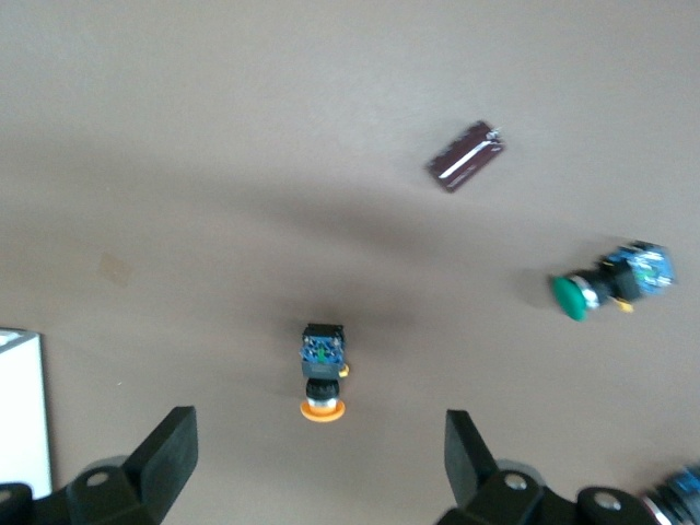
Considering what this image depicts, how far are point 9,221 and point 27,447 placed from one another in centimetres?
22.2

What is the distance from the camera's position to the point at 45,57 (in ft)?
1.114

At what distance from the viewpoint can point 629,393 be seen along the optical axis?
36.9cm

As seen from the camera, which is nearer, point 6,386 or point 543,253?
point 543,253

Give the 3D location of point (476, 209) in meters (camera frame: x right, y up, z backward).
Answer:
(0.100, 0.044, -0.341)

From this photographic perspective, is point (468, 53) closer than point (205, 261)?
Yes

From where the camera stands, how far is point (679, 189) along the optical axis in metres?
0.325

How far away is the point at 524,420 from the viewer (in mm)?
384

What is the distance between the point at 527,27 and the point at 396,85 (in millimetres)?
102

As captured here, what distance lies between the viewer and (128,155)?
1.160 ft

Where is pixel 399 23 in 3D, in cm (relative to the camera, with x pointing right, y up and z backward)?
(3.5, 17.9, -31.3)

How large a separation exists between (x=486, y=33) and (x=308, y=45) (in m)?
0.132

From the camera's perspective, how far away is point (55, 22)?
1.091 ft

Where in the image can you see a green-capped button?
(602, 287)

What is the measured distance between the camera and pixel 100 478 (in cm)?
10.5

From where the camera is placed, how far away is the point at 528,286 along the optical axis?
35.3cm

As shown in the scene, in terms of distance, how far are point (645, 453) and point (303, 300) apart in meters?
0.341
